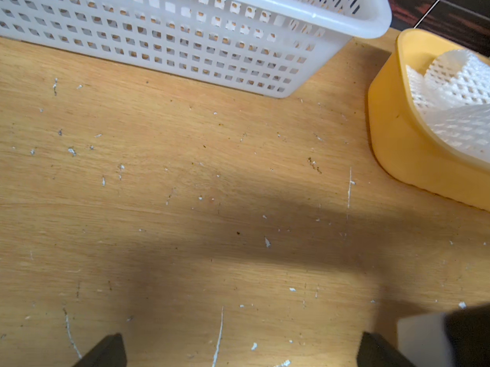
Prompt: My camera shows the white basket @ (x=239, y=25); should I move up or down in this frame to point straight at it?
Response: up

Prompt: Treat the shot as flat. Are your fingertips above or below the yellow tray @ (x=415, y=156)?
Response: below

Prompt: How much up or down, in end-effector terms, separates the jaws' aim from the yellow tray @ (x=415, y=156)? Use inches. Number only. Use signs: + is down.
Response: -0.5

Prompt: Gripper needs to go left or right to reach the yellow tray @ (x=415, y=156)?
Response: right

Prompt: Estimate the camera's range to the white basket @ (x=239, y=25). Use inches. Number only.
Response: 7.4

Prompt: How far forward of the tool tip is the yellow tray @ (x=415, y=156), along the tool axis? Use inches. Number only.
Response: 6.7

